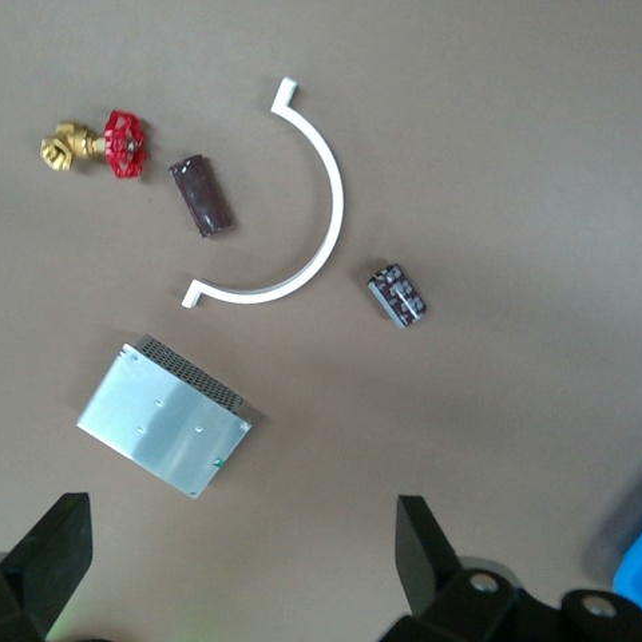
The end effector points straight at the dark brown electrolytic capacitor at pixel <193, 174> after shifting two inches left and six inches up.
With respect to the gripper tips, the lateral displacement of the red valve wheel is four inches left.
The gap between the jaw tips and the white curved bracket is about thirteen inches.
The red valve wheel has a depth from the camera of fifteen inches.
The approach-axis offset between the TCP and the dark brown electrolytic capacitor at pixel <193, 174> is ten inches.
